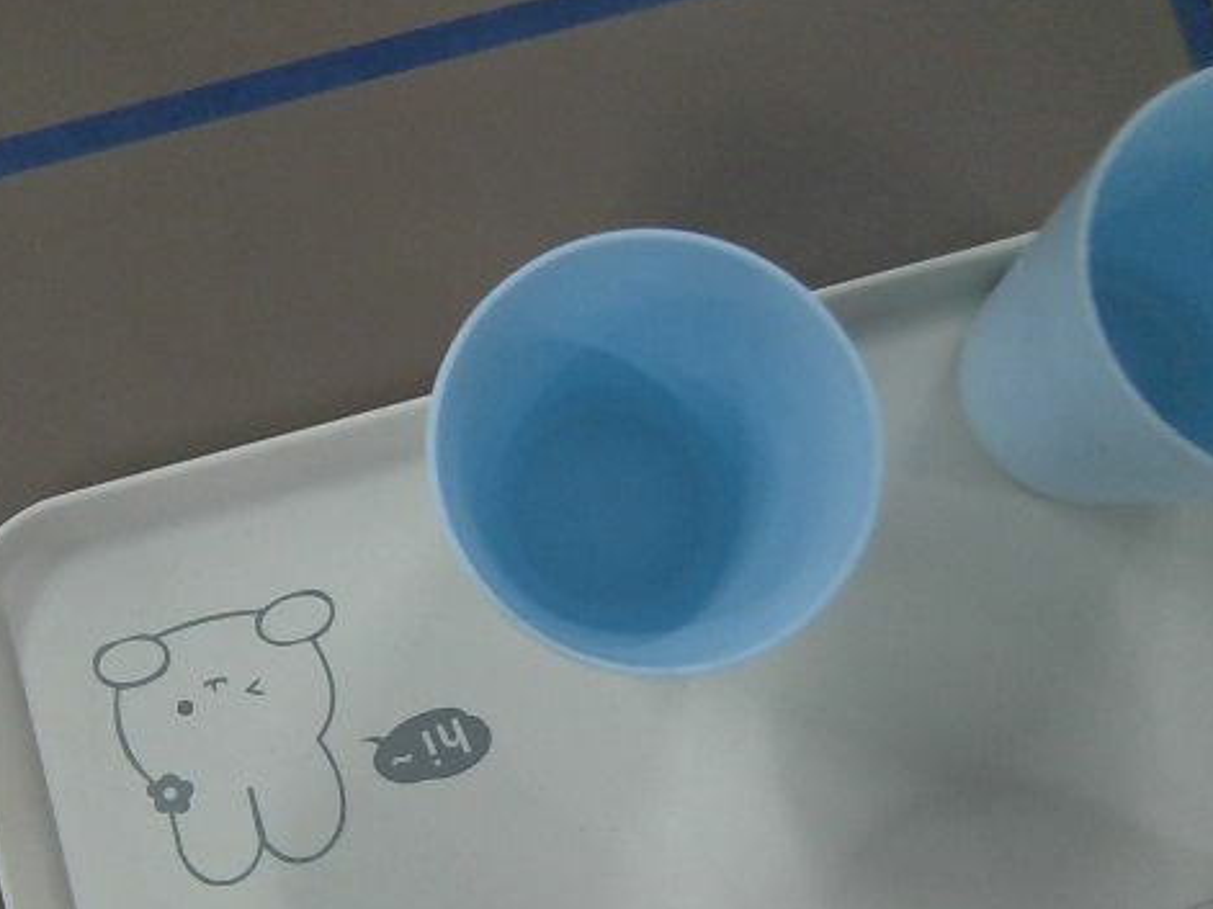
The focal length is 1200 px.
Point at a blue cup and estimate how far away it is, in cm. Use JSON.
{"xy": [655, 449], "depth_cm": 27.8}
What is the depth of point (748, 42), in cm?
29.3
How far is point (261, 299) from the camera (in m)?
0.29
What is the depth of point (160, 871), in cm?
28.4
